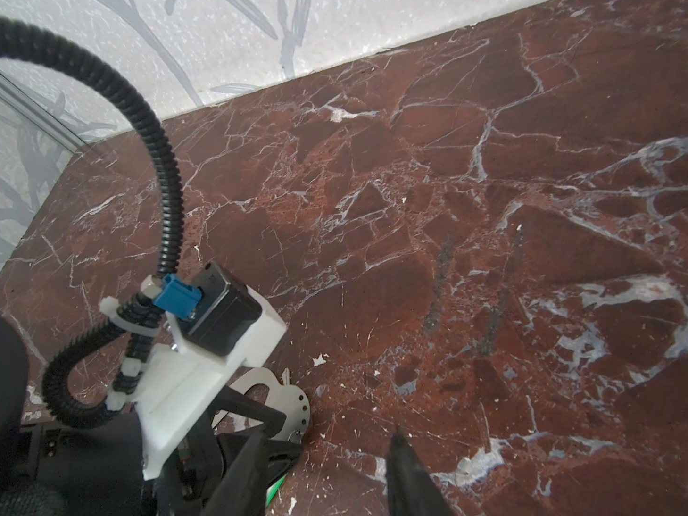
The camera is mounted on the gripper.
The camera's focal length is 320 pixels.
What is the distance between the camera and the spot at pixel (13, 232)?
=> It's roughly 63.8 cm from the lens.
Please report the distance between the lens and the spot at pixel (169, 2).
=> About 46.8 cm from the camera.
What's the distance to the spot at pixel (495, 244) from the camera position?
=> About 27.1 cm from the camera.
